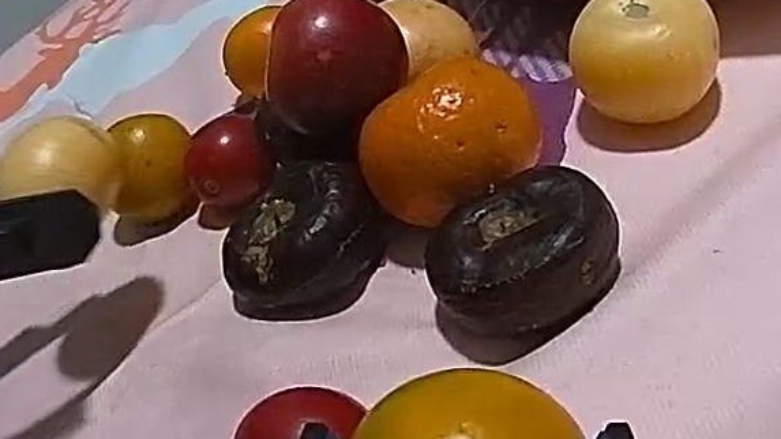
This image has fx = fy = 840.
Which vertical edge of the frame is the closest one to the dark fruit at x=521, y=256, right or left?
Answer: right
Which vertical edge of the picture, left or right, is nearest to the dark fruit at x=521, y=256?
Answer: right
